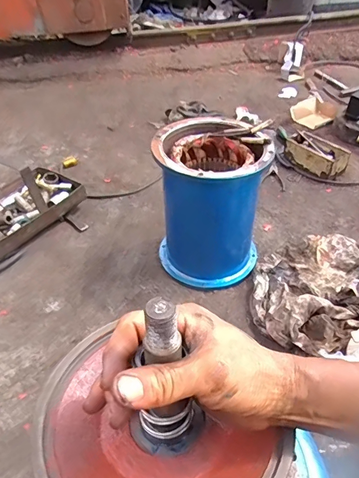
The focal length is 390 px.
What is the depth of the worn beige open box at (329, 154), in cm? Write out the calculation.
Edges: (285, 141), (346, 168)
Real size ≈ 23.0 cm
Size in the image = √((346 - 285)² + (168 - 141)²) = 67 px
Depth = focal length · real size / size in the image = 390 · 23.0 / 67 = 133.9 cm
